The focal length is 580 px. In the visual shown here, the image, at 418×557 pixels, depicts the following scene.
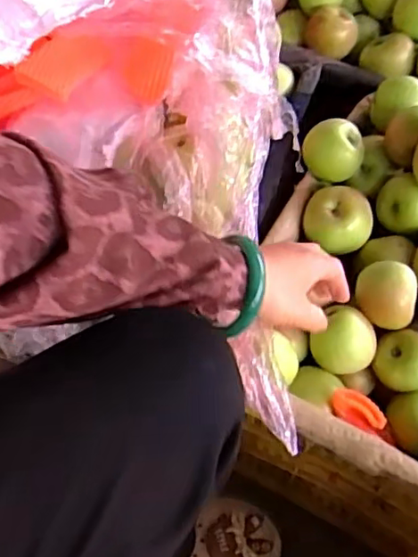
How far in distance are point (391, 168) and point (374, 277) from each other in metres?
0.152

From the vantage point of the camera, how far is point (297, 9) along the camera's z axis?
849 mm

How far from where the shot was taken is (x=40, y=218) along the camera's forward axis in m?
0.307

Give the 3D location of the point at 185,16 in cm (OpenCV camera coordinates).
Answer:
(-2.1, -23.9, 54.6)

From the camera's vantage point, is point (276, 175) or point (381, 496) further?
point (276, 175)

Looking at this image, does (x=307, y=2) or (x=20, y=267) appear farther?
(x=307, y=2)

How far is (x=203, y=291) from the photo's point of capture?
1.236ft

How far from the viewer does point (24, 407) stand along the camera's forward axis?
1.168 ft

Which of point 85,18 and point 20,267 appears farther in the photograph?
point 85,18

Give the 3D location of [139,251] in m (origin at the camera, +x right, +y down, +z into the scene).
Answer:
(-0.042, -0.016, 0.351)

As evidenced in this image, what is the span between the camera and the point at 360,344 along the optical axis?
1.922 ft

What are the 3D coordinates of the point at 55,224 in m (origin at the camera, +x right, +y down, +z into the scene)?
(-0.082, -0.029, 0.315)

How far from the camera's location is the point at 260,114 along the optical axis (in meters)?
0.539

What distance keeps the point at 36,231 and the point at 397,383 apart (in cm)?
42.9

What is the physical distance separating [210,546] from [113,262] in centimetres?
41.9

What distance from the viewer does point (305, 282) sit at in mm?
448

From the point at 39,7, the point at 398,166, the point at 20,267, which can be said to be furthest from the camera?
the point at 398,166

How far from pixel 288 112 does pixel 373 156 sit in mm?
165

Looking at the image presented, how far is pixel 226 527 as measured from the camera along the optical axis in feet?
2.042

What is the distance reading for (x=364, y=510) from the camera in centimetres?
63.7

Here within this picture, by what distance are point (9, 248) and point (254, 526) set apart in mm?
471

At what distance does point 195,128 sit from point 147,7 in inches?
4.46

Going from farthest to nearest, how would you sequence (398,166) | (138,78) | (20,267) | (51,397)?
(398,166), (138,78), (51,397), (20,267)
